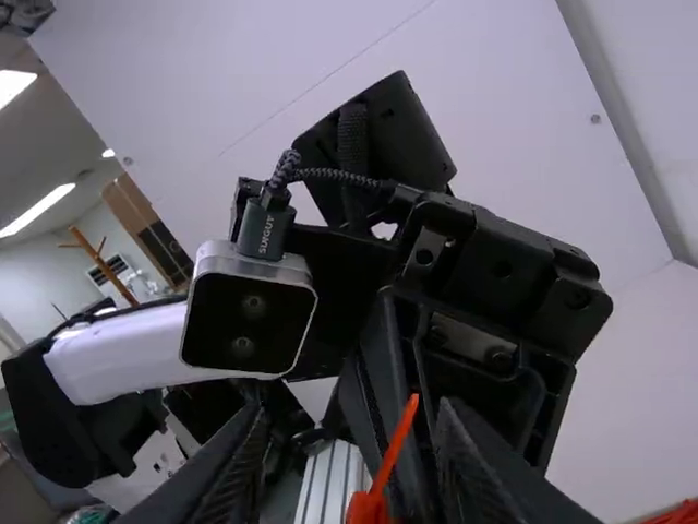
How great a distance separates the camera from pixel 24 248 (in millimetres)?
4277

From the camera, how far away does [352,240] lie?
159 millimetres

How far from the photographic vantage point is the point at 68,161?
12.773 feet

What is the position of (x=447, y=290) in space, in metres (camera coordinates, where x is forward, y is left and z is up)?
(0.144, -0.033, -0.008)

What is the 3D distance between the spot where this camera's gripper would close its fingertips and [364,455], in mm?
37

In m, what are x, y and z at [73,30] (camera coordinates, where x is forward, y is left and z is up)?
(0.718, 0.469, 0.402)

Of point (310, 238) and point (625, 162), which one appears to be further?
point (625, 162)

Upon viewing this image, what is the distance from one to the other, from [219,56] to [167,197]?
0.27 meters

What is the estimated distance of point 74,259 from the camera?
4702 millimetres

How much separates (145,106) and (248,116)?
0.18m

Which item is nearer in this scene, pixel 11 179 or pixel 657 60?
pixel 657 60

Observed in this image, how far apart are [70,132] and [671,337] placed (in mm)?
4174

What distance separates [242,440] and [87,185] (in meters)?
5.11

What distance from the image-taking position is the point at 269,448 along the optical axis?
2350mm

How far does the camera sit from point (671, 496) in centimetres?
45.9

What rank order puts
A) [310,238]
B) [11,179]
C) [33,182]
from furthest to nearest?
[33,182]
[11,179]
[310,238]

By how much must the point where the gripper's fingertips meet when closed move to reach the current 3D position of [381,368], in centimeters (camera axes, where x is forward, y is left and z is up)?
(3.2, -0.8, 0.5)

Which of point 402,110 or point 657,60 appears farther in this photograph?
point 657,60

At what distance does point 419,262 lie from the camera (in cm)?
15.0

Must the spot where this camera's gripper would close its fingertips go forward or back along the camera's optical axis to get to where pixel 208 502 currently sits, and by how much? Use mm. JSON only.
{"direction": "back", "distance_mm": 36}

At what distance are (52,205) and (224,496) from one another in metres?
5.38

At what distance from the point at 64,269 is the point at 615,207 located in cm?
519.0

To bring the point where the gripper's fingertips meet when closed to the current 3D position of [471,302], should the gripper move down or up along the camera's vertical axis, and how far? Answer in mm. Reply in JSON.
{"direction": "up", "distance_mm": 23}

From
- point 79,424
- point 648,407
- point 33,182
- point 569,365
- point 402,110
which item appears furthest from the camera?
point 33,182

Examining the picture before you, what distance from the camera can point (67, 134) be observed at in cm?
350.1

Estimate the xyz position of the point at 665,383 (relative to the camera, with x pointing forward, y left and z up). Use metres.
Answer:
(0.577, -0.430, -0.159)

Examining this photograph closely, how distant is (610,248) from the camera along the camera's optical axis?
0.78m
